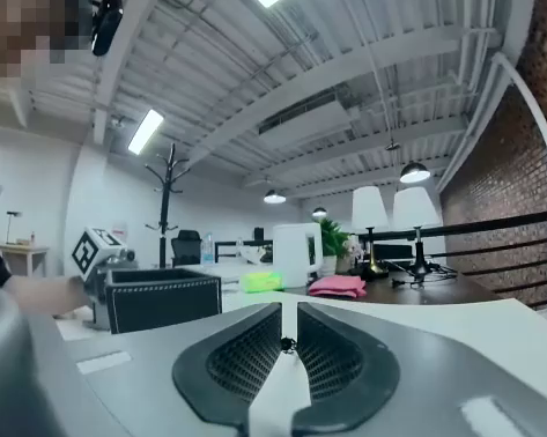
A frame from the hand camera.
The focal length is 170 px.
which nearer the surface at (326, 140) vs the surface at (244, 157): The surface at (326, 140)
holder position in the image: (162, 297)
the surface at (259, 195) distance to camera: 529 cm
